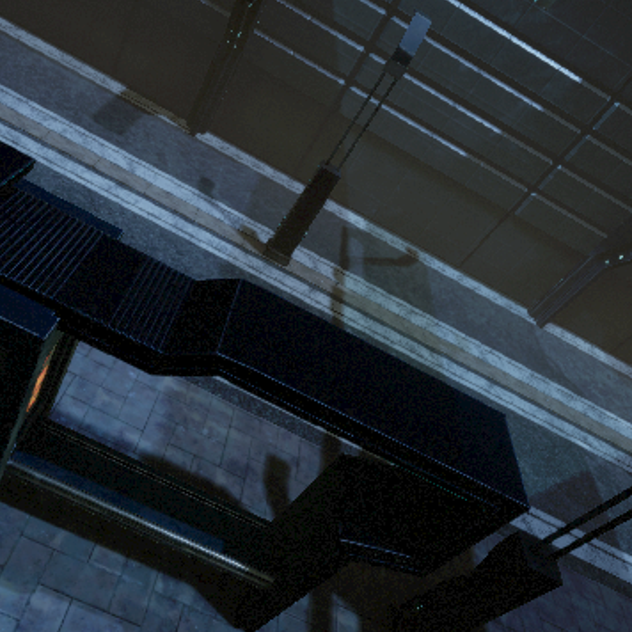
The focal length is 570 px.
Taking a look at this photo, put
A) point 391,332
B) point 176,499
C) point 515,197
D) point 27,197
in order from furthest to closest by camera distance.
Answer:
point 515,197, point 391,332, point 176,499, point 27,197

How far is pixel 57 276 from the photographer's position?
4.29 meters

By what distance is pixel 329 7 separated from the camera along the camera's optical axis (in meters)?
14.5

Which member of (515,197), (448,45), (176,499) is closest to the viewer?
(176,499)

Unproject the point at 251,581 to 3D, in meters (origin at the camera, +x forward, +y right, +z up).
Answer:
(6.36, -0.77, -3.00)

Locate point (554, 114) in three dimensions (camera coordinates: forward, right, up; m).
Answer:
(15.89, 6.02, 5.23)

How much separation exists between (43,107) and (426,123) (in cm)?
995

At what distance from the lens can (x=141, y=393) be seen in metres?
8.42

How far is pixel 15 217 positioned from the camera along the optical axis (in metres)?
4.49

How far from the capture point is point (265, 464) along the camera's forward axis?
8817 mm

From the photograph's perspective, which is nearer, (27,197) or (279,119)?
(27,197)

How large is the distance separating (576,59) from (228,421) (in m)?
12.8

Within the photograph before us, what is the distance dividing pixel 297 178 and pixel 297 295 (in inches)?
236

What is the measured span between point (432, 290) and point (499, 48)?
247 inches

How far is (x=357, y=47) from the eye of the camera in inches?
591

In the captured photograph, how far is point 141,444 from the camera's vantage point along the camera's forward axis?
25.5 ft

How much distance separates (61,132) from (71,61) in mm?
4173

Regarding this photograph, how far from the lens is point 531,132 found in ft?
52.8

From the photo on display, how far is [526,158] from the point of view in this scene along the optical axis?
16505mm

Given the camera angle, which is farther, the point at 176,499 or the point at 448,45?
the point at 448,45

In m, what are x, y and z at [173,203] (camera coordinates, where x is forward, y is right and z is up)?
(12.69, -3.34, 2.59)

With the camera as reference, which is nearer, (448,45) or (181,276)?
(181,276)

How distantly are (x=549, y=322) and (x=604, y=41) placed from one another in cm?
776
